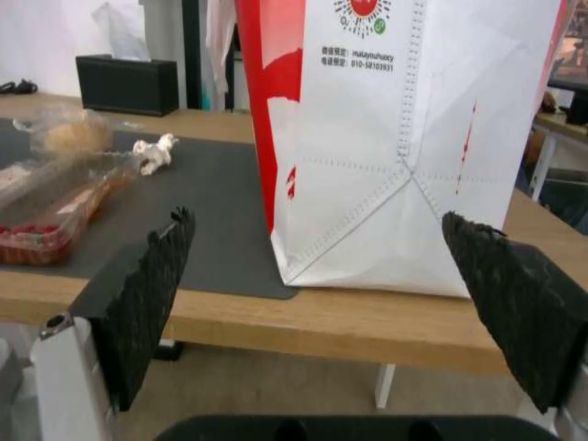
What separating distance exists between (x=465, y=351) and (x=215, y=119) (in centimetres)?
67.2

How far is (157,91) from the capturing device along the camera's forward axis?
736 millimetres

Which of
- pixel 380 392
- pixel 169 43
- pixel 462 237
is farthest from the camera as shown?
pixel 380 392

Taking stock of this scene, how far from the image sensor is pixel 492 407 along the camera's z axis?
1.267m

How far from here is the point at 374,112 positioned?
24.4 centimetres

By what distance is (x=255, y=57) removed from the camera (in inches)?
10.90

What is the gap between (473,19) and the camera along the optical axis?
0.226 metres

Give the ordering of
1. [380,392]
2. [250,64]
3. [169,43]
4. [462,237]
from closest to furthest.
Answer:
[462,237] < [250,64] < [169,43] < [380,392]

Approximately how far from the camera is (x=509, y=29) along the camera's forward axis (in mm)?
227

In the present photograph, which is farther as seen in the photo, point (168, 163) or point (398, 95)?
point (168, 163)

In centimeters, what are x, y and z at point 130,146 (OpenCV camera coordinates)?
(-30.7, -10.6, 55.1)

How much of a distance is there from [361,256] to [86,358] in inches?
9.37

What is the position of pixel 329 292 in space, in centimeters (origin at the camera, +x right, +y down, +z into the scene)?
(3.3, 5.2, 29.4)

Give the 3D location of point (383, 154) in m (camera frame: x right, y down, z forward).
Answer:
(0.074, -0.043, 0.251)

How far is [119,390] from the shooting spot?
0.074 meters

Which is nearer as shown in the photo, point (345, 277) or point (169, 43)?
point (345, 277)

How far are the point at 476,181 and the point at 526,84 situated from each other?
67 mm

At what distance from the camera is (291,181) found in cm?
26.7

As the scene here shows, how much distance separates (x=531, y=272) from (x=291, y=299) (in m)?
0.218

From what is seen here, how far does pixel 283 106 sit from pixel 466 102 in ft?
0.493

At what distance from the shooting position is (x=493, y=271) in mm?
95

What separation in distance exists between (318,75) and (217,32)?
0.426ft

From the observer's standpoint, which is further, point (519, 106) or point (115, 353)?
point (519, 106)
